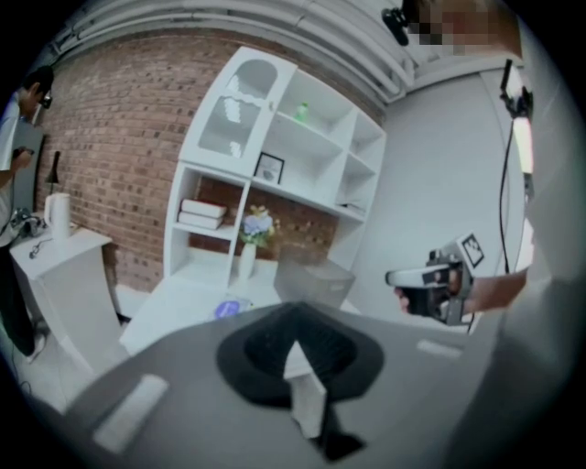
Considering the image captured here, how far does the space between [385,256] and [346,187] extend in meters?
0.601

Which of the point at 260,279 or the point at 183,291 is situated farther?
the point at 260,279

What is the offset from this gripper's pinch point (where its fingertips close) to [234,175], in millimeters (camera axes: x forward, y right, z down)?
(380, -240, -289)

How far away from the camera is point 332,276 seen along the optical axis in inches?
19.70

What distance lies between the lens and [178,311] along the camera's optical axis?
35.4 cm

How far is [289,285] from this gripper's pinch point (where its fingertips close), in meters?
0.495

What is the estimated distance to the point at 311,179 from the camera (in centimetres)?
85.7

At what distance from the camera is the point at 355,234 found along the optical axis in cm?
84.9

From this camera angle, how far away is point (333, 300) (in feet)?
1.728

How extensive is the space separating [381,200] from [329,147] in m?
0.703

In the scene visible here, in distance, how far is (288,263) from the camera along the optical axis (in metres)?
0.603

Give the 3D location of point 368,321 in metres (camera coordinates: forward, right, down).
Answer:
(0.065, 0.042, 0.049)

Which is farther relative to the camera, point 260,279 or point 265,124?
point 260,279

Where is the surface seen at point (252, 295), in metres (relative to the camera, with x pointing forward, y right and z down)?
(0.604, -0.197, 0.283)

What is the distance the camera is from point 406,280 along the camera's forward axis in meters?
0.172

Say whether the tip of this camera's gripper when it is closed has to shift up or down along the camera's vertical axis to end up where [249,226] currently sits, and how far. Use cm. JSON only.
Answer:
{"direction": "up", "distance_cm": 9.2}

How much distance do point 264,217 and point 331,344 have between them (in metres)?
0.590

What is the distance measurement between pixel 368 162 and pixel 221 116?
2.960 ft

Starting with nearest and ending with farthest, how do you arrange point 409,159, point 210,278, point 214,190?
point 210,278 → point 214,190 → point 409,159

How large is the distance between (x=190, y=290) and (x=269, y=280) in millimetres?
425

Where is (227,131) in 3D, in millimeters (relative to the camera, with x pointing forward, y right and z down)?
(436, -263, -412)

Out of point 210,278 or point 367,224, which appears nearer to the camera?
point 210,278

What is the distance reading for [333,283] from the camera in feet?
1.565

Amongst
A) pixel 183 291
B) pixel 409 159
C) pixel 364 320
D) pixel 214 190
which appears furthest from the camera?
pixel 409 159

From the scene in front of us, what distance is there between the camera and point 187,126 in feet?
1.879

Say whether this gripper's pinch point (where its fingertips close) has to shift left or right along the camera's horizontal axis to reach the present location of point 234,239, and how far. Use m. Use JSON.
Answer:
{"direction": "left", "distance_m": 0.257}

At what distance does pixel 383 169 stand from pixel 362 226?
692mm
